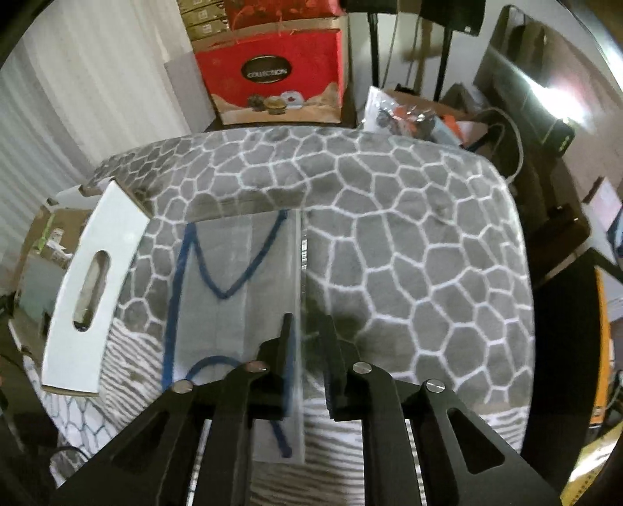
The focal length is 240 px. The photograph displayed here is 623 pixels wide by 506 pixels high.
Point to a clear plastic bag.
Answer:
[241, 295]

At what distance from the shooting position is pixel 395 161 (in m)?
0.20

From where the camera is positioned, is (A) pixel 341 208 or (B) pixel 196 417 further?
(A) pixel 341 208

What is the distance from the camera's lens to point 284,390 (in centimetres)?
7.4

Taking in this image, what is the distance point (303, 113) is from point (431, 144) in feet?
1.33

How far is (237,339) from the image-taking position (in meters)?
0.14

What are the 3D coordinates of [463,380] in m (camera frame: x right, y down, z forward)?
(0.099, 0.077, 0.113)

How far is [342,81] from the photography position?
16.97 inches

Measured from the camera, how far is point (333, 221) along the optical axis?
17.3 centimetres

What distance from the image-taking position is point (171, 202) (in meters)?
0.20

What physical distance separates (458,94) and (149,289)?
3.394 ft

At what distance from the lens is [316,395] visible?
0.12 m

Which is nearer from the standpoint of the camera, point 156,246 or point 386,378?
point 386,378

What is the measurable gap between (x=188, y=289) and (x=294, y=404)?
0.11 m

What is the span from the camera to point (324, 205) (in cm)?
18.0

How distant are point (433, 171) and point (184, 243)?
226 millimetres

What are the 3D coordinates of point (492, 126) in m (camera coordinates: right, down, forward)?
(0.495, -0.349, 0.417)

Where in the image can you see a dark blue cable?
(177, 290)

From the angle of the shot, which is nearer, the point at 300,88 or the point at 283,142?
the point at 283,142
